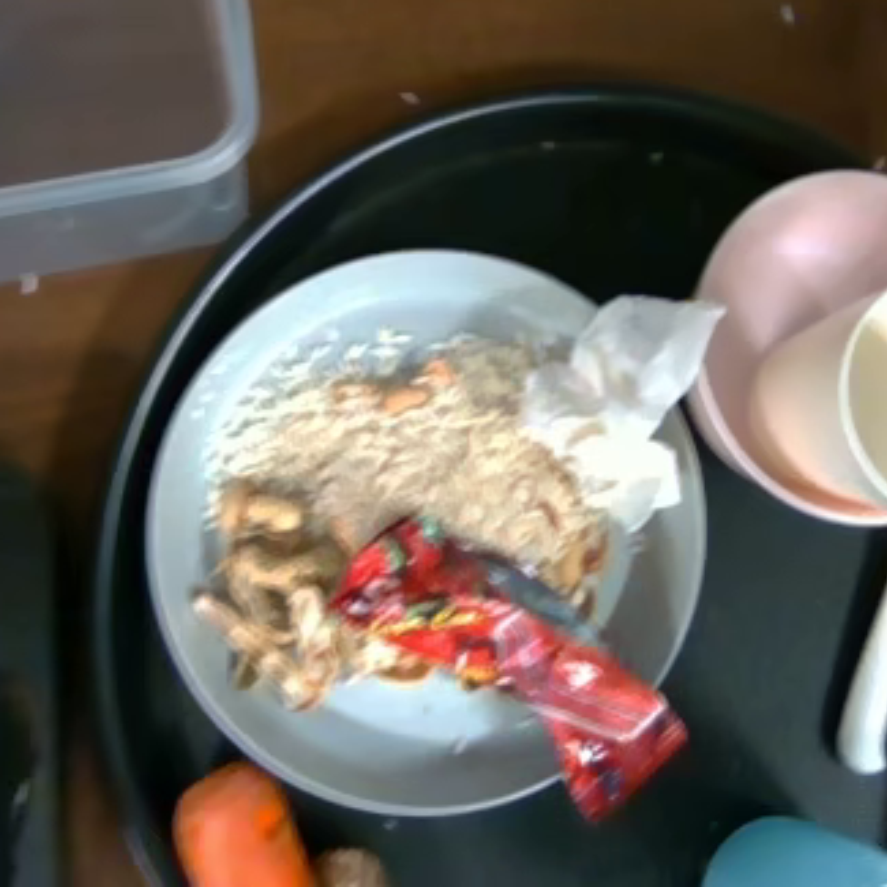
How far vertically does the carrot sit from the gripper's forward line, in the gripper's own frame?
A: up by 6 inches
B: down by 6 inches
B
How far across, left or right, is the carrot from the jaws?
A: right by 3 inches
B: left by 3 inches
B
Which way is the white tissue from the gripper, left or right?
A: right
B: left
A
